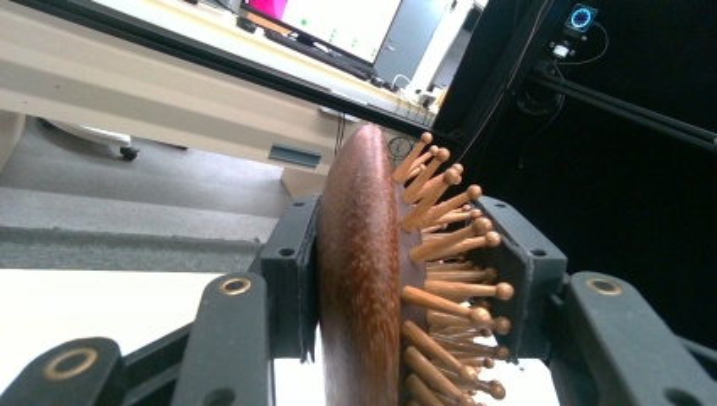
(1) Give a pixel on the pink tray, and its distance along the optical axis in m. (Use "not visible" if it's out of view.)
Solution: not visible
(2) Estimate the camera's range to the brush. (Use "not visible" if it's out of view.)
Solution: About 0.07 metres.
